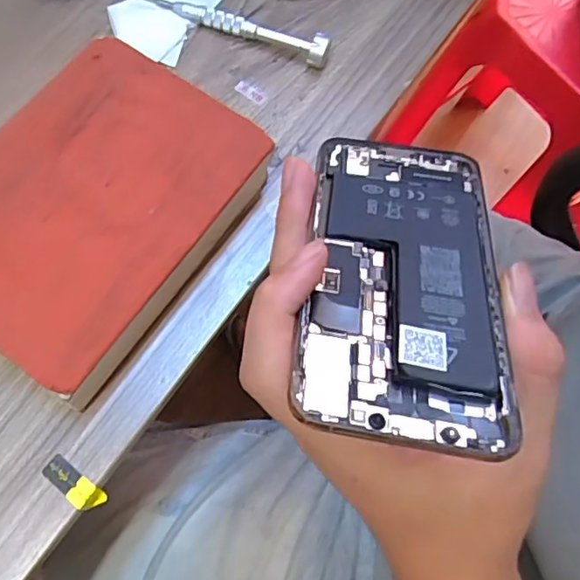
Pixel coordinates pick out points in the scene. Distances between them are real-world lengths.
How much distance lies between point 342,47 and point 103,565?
0.392 metres

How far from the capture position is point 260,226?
0.307 m

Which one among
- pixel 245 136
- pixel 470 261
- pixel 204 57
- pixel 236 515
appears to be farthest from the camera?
pixel 236 515

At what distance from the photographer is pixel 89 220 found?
25.1 cm

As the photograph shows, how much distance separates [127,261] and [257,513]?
9.11 inches

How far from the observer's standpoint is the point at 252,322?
0.194 meters

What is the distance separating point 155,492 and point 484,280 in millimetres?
301

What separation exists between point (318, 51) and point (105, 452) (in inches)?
9.85

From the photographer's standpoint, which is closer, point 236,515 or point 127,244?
point 127,244

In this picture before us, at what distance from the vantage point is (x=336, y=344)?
0.633ft

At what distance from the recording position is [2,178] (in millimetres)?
247

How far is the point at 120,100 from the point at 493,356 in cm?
20.4

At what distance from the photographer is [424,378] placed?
0.188 meters

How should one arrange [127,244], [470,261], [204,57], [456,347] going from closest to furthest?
1. [456,347]
2. [470,261]
3. [127,244]
4. [204,57]

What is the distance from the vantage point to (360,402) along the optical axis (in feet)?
0.590

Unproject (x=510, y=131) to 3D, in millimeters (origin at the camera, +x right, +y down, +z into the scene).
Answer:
(474, -350, 1308)

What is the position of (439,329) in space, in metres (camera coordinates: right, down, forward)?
(0.049, 0.013, 0.200)

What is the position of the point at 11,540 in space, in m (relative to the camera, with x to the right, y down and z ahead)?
(-0.124, 0.111, 0.240)

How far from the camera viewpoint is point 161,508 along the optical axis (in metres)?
0.407

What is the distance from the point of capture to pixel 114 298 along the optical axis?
24.2 centimetres

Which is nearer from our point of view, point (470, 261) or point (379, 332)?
point (379, 332)

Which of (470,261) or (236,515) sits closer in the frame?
(470,261)

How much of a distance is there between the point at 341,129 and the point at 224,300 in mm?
125
